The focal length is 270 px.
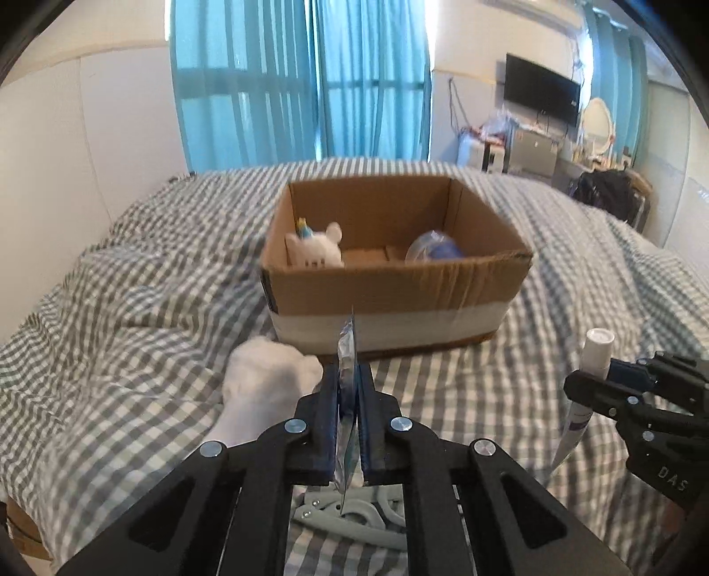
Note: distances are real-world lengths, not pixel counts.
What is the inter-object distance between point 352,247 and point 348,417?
293 mm

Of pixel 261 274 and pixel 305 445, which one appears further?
pixel 261 274

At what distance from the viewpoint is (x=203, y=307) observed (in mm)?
284

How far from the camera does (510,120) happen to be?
1352mm

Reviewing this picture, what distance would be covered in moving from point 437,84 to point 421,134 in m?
0.476

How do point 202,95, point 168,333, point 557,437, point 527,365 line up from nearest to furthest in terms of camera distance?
point 557,437
point 527,365
point 168,333
point 202,95

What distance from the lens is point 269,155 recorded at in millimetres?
1245

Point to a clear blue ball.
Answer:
[432,251]

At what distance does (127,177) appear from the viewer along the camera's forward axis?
455 millimetres

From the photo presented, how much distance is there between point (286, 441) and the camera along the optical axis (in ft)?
0.233

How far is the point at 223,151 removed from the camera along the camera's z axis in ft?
2.977

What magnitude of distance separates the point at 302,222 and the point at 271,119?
1.346m

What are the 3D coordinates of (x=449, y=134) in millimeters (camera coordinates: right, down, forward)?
(836, -1329, 1740)

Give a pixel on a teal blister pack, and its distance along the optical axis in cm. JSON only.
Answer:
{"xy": [347, 386], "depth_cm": 10.2}

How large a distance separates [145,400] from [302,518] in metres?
0.148

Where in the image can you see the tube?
[592, 355]

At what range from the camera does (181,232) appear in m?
0.416

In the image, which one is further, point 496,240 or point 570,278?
point 570,278

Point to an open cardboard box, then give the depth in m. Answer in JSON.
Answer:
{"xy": [390, 284], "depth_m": 0.181}

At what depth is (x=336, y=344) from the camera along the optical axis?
0.220m

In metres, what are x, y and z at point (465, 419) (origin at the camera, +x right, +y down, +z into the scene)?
(0.096, 0.091, 0.186)

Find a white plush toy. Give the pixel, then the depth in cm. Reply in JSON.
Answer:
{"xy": [317, 248], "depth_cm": 24.7}
